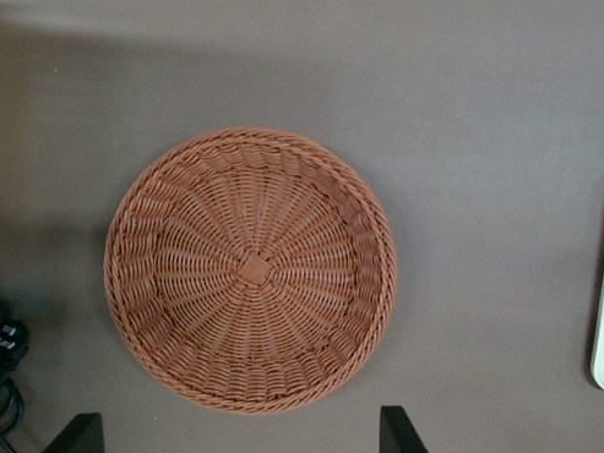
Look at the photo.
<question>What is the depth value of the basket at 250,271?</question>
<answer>About 52.1 cm from the camera.</answer>
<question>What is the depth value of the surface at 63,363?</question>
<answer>About 54.1 cm from the camera.</answer>
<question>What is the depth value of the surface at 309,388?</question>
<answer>About 49.3 cm from the camera.</answer>
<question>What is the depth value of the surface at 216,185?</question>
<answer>About 50.7 cm from the camera.</answer>
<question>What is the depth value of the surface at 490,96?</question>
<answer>About 51.4 cm from the camera.</answer>
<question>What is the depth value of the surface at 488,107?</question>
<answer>About 51.5 cm from the camera.</answer>
